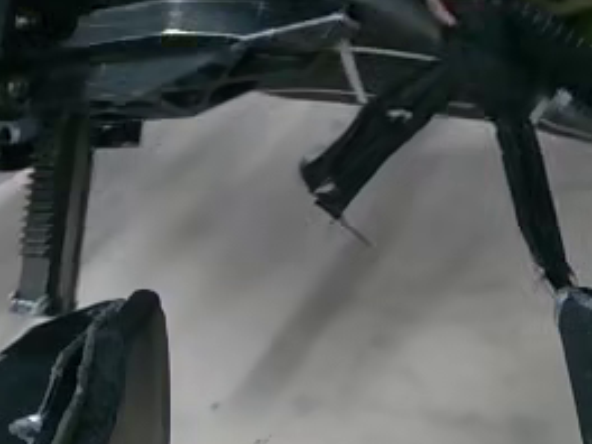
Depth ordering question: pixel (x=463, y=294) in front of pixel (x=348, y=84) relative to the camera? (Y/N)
N
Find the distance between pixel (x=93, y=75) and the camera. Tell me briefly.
I'd estimate 17.6 centimetres.
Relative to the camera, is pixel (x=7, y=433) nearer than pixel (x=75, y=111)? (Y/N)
Y
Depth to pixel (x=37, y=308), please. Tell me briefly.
Approximately 19.1 centimetres.
